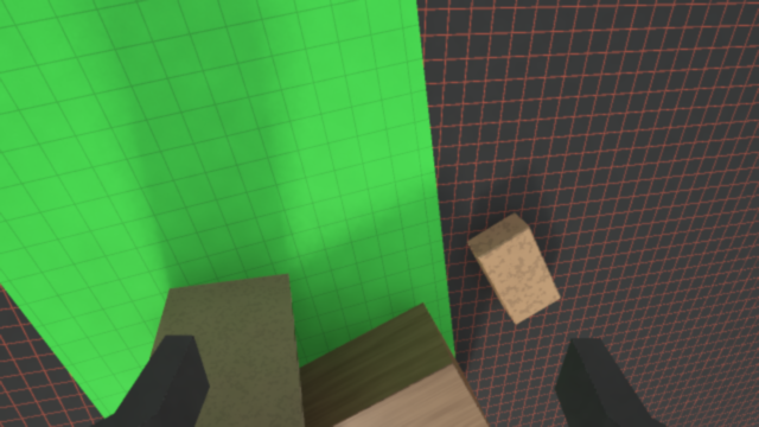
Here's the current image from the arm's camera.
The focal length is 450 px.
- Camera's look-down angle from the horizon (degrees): 59°
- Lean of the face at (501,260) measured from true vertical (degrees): 90°
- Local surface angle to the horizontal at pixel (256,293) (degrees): 90°
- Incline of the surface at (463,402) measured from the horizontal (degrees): 0°
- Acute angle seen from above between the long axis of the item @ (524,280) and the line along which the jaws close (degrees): 60°
